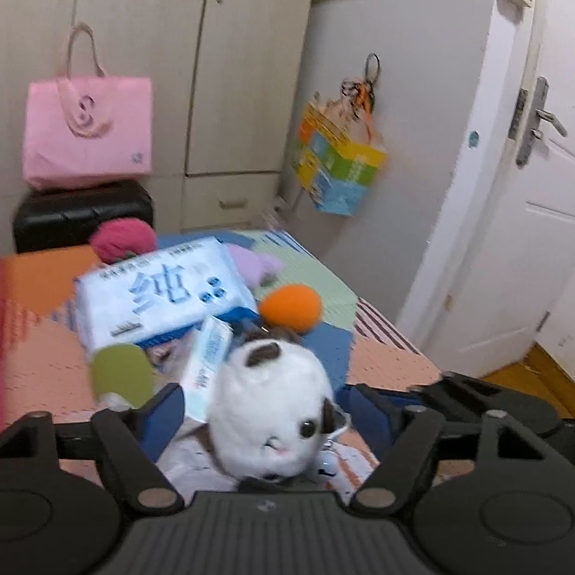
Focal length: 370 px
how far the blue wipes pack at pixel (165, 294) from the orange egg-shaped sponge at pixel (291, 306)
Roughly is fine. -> 10cm
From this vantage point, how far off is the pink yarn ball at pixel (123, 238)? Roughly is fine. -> 29cm
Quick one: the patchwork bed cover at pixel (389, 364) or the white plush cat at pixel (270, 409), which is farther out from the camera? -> the patchwork bed cover
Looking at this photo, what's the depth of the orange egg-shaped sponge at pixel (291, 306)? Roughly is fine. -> 29cm
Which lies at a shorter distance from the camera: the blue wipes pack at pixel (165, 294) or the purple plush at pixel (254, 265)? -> the blue wipes pack
